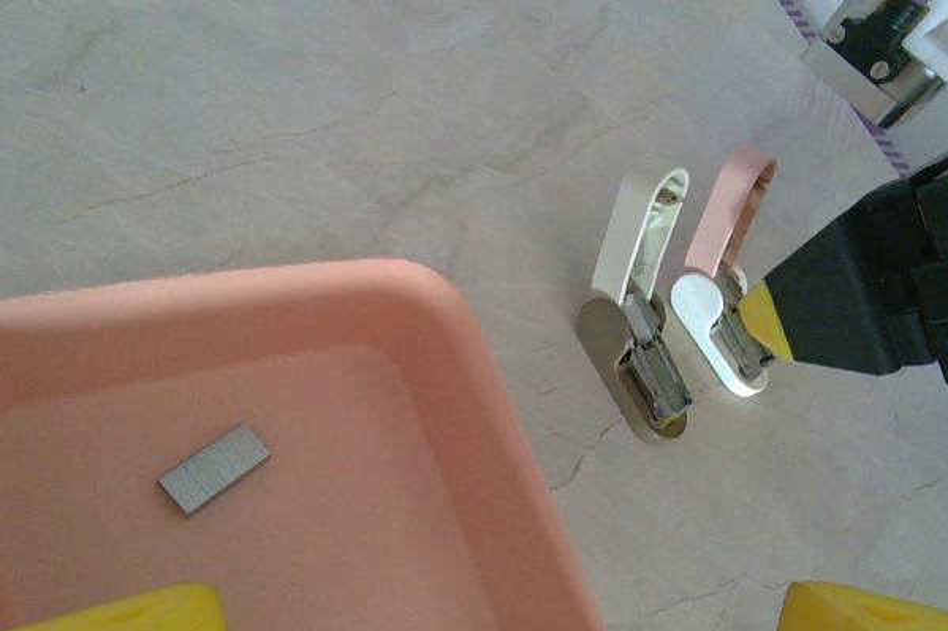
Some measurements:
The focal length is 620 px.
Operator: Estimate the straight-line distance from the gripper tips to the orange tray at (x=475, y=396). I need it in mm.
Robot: 96 mm
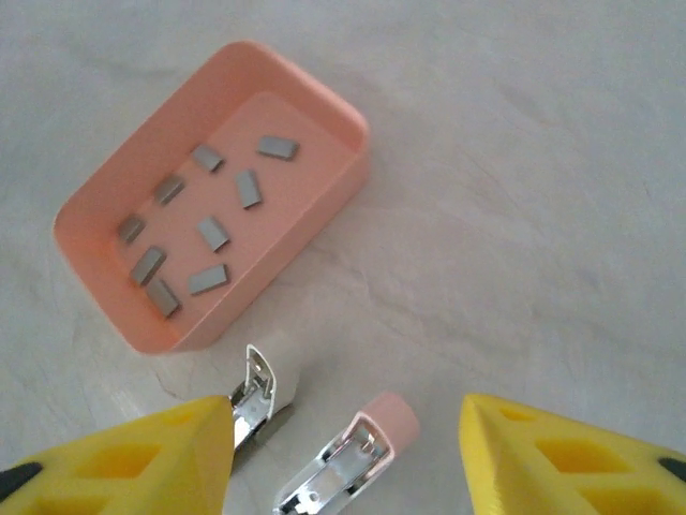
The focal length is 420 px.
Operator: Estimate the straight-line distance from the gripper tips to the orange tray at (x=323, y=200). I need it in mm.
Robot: 155 mm
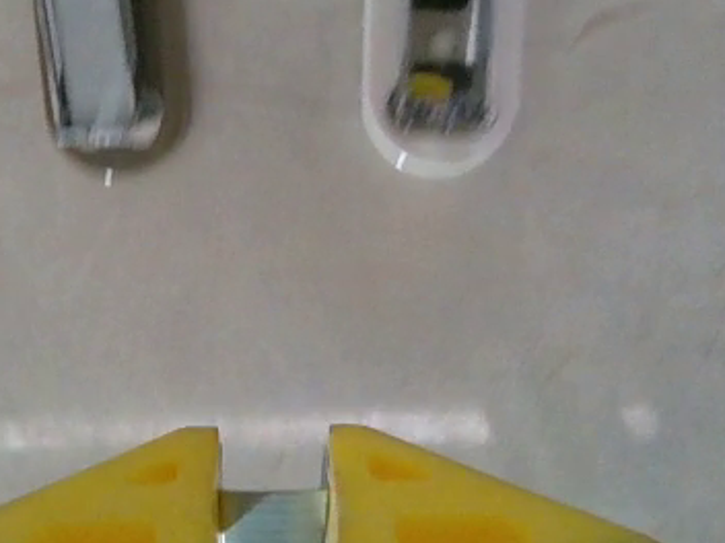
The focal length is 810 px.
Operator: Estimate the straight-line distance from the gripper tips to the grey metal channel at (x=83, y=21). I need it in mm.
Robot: 84 mm
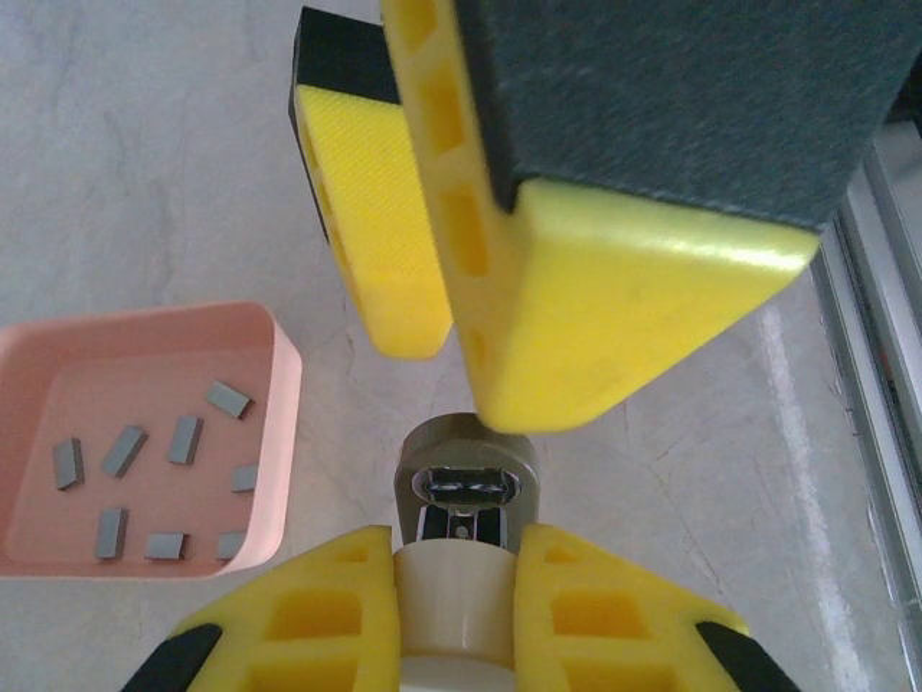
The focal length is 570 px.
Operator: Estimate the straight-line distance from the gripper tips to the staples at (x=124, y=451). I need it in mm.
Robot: 280 mm
